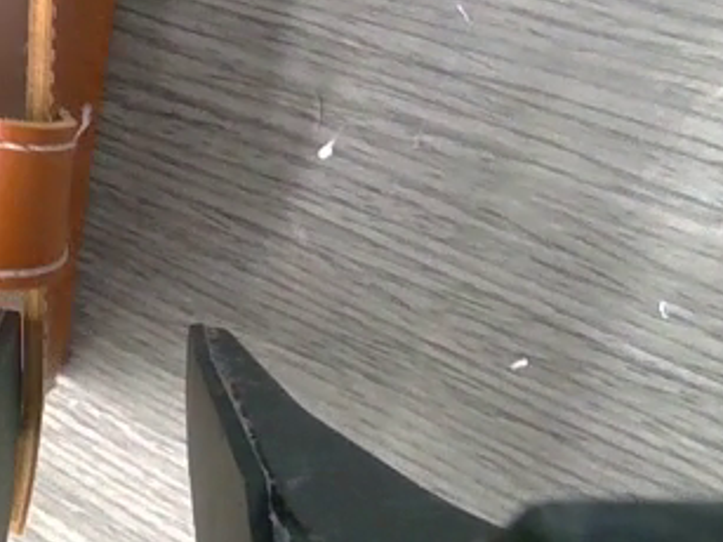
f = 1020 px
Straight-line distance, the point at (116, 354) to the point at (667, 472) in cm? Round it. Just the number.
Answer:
10
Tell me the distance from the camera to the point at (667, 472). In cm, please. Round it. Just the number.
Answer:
17
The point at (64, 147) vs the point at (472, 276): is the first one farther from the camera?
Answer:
Nope.
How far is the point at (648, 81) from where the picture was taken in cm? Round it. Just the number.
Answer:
17
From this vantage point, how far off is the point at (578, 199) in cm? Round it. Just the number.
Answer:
17
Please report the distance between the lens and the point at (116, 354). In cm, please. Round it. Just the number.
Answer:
21
